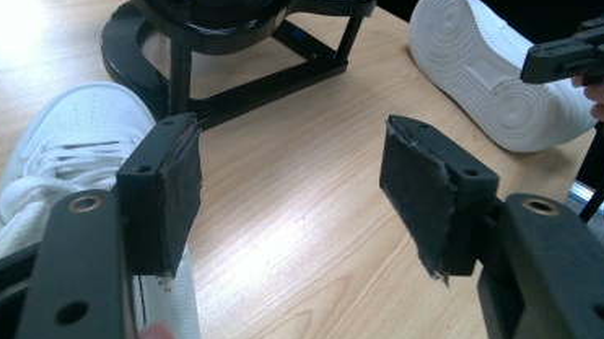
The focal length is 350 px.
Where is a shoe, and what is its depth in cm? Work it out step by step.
Pixel: (468, 49)
Opposite edges: (417, 3), (566, 142)
Size in the image = √((566 − 417)² + (142 − 3)²) = 204 px
Physical size ≈ 26.4 cm
Depth = focal length × physical size / size in the image = 350 × 26.4 / 204 = 45.3 cm
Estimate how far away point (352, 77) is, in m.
0.457
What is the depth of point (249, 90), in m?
0.368
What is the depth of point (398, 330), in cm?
23.1
